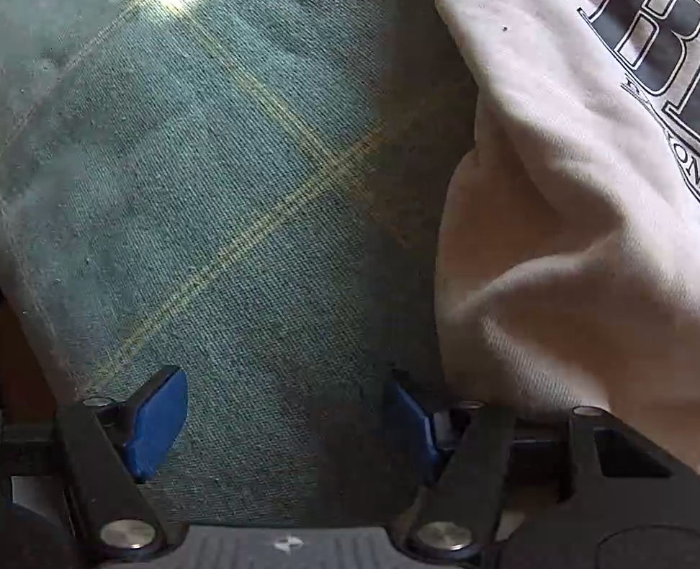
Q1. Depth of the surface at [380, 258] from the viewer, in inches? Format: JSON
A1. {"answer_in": 7.4}

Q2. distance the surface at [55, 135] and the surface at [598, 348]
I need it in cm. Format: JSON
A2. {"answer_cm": 26.7}

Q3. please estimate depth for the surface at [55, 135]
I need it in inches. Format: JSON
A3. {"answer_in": 9.7}

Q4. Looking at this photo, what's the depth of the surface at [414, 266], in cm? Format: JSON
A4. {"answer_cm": 18.4}

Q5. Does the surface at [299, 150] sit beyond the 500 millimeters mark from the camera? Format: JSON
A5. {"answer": false}

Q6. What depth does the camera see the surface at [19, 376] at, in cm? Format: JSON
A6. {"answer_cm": 84.8}

